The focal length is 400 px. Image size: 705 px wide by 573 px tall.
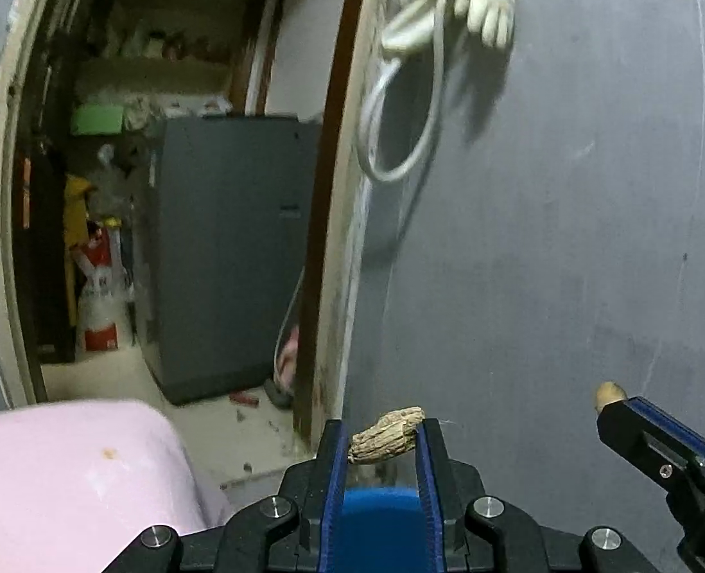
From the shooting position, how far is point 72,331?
125.9cm

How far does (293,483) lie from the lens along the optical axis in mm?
88

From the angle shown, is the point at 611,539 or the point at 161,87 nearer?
the point at 611,539

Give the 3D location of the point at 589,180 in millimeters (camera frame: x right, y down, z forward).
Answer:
(354, -173, 507)

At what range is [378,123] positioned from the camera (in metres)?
0.78

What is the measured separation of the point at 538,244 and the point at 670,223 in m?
0.23

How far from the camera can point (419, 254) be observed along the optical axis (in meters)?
0.83

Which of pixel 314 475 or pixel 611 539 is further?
pixel 314 475

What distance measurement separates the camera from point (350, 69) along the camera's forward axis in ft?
2.53

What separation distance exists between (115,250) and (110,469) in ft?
4.61

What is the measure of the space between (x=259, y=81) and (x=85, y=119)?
0.81 meters

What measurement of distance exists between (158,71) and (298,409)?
164.2cm

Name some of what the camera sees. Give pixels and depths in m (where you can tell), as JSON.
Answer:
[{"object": "pink cloth", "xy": [22, 494]}, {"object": "shell", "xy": [386, 442], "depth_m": 0.112}, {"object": "bin", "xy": [375, 515], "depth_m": 0.345}]

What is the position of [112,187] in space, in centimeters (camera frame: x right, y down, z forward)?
(-96.2, -42.0, 133.7)

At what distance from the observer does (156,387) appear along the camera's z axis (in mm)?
1186

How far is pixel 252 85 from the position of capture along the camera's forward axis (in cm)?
167.2

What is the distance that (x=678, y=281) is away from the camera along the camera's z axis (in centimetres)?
39.8

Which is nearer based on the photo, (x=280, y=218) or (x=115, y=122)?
(x=280, y=218)
